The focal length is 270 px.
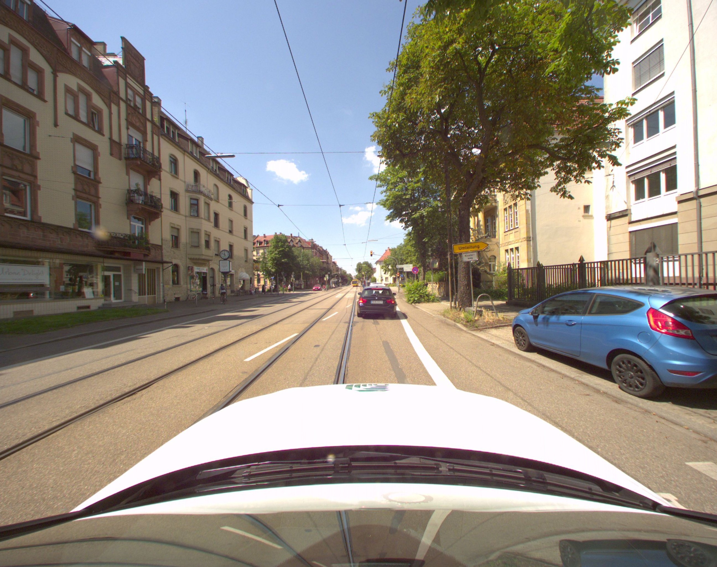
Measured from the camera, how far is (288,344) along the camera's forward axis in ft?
22.6

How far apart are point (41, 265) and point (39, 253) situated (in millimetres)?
5067

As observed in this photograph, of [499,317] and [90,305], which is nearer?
[499,317]

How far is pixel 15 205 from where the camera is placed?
15.9 metres

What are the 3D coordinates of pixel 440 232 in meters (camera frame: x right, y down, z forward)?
(6.37, -4.01, 22.15)

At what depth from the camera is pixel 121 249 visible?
18.9 metres

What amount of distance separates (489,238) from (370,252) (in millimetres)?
18410

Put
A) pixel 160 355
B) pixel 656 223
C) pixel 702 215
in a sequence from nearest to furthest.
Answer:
pixel 160 355, pixel 702 215, pixel 656 223

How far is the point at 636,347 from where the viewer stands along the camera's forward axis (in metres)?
3.62

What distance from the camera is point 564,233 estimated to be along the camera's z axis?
22.9 m

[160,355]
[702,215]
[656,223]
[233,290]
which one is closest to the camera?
[160,355]

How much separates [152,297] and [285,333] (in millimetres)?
21324

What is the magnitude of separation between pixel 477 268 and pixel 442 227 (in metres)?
6.24

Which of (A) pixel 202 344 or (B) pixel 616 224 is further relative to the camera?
(B) pixel 616 224

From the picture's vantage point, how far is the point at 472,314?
10.2 metres

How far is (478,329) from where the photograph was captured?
9.10m

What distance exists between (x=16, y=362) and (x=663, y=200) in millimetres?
23846

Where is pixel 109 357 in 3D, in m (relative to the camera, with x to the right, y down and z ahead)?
(-5.88, 1.71, 6.22)

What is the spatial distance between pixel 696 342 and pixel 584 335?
126cm

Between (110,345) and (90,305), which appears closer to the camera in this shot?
(110,345)

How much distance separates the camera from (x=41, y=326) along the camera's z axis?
10207 mm

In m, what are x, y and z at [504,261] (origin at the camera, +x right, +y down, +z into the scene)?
(13.98, -2.01, 26.51)

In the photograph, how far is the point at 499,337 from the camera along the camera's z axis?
25.6 feet
